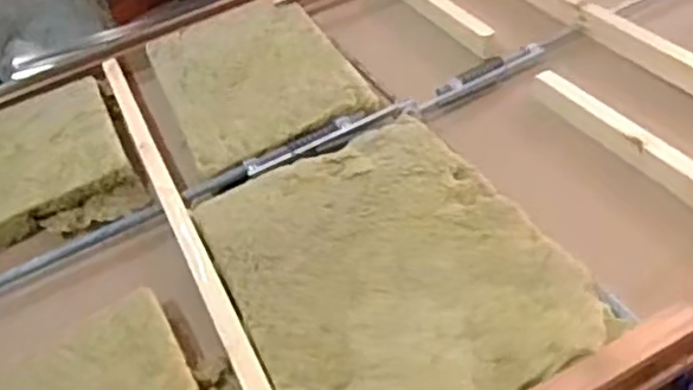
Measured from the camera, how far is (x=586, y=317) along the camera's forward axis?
70.9 centimetres

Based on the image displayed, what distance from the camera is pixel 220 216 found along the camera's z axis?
95.2 centimetres

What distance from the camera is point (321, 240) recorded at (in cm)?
88.0

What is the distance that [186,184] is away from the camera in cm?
107.3

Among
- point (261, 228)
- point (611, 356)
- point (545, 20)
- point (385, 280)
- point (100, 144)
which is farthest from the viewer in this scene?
point (545, 20)

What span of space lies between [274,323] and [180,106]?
0.504 meters

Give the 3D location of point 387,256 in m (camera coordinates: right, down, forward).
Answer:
(0.047, 0.069, 0.838)

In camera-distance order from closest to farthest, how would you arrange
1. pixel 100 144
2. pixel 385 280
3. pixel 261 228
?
pixel 385 280
pixel 261 228
pixel 100 144

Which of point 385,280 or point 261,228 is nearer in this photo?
point 385,280

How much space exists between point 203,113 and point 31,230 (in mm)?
299

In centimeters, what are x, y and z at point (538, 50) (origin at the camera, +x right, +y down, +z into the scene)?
(30.5, -23.0, 115.8)

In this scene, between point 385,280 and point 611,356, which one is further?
point 385,280

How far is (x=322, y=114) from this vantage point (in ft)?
3.509

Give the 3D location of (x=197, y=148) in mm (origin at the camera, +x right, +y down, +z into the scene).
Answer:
(-217, -68, 1074)

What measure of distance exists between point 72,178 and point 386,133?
1.515 feet

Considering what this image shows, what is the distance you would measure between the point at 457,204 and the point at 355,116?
0.271 m

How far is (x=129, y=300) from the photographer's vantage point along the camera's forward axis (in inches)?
33.85

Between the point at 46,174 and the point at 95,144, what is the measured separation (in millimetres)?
86

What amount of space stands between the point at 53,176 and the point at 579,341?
777mm

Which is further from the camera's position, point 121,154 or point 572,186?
point 121,154

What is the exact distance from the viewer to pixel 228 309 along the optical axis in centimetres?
82.4

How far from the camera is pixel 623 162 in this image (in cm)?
93.0

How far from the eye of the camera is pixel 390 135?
40.17 inches
